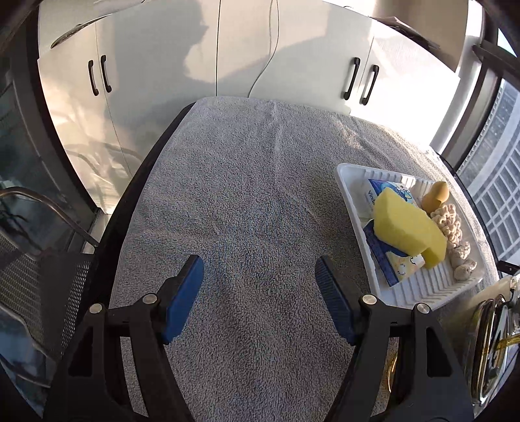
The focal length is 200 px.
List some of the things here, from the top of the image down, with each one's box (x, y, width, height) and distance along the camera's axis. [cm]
1. blue and white packet: [361, 179, 57, 35]; 22.1 cm
2. yellow sponge: [373, 188, 74, 80]; 15.3 cm
3. blue and white packet: [363, 220, 62, 67]; 15.5 cm

